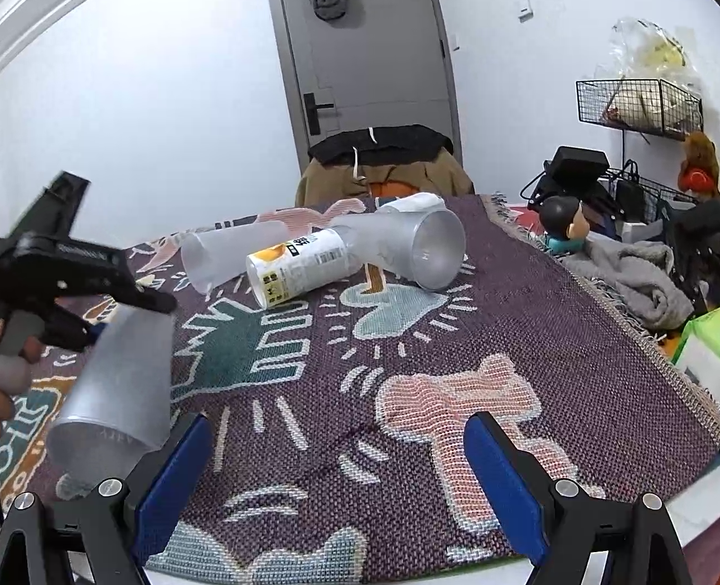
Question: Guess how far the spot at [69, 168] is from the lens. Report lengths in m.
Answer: 1.52

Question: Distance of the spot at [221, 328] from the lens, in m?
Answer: 0.35

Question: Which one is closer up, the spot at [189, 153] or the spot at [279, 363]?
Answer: spot at [279, 363]

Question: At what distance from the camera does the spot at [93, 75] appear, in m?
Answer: 1.28

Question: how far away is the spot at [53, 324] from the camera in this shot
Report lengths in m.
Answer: 0.19

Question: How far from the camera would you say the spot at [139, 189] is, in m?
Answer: 1.68

